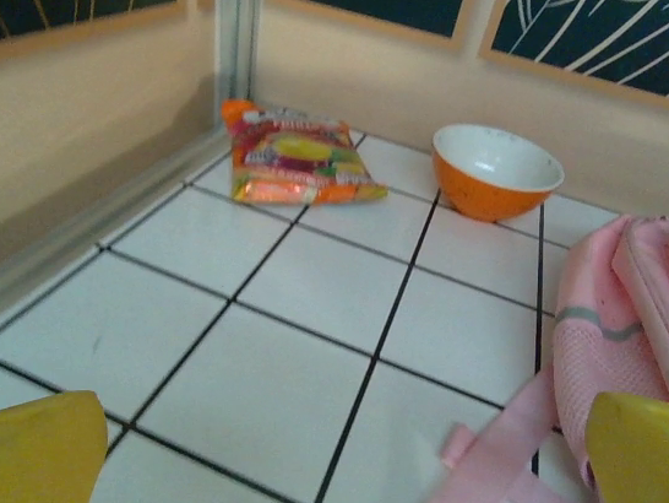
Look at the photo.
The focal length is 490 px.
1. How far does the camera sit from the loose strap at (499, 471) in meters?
Roughly 0.251 meters
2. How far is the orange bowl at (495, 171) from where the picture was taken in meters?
Roughly 0.461 meters
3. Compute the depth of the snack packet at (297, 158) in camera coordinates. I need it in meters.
Roughly 0.412 meters
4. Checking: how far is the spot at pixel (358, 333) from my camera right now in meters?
Roughly 0.312 meters
